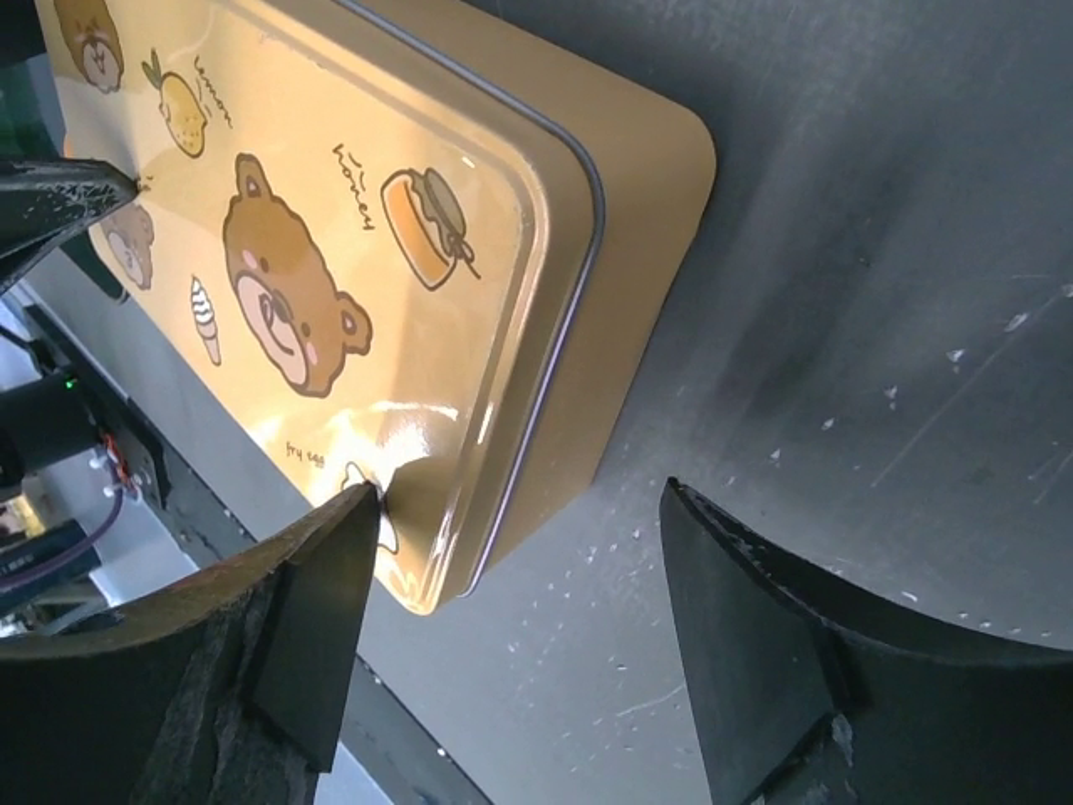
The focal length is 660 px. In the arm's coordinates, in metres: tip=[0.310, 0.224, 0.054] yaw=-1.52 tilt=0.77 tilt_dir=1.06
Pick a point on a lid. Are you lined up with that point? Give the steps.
Lid: pixel (337, 242)
Spot straight below the gripper: (519, 497)
Gap right in the picture ≈ -0.032 m
Gap up in the picture ≈ 0.056 m
Picture right, in the arm's axes = (cos(yaw), sin(yaw)) = (cos(-1.52), sin(-1.52)) = (0.051, -0.999)
Picture up, in the arm's axes = (-sin(yaw), cos(yaw)) = (0.999, 0.051)
Move = gap right * picture right + gap up * picture up = -0.032 * (0.051, -0.999) + 0.056 * (0.999, 0.051) = (0.054, 0.035) m
New position = tip + move = (0.310, 0.224) + (0.054, 0.035) = (0.364, 0.259) m
Length of the move = sqrt(0.054^2 + 0.035^2) = 0.064 m
Lined up (within 0.02 m)? 0.064 >= 0.02, so no
